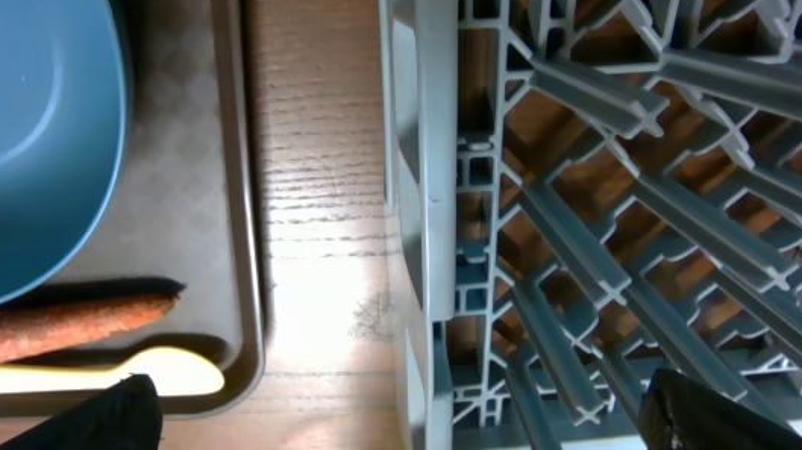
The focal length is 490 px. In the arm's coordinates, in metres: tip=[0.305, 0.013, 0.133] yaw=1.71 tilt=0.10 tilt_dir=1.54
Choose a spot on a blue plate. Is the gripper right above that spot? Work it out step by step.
Blue plate: at (20, 78)
Spot straight below the gripper: (363, 174)
Offset right in the image ≈ -0.133 m
Offset up in the image ≈ 0.046 m
Image right, in the arm's axes = (cos(yaw), sin(yaw)) = (cos(1.71), sin(1.71)) = (-0.139, 0.990)
Image up, in the arm's axes = (-sin(yaw), cos(yaw)) = (-0.990, -0.139)
Move = offset right * image right + offset up * image up = -0.133 * (-0.139, 0.990) + 0.046 * (-0.990, -0.139) = (-0.027, -0.138) m
New position = tip + move = (0.305, 0.013) + (-0.027, -0.138) = (0.278, -0.125) m
Length of the move = sqrt((-0.027)^2 + (-0.138)^2) = 0.141 m
Lined up (within 0.02 m)? 0.141 >= 0.02, so no
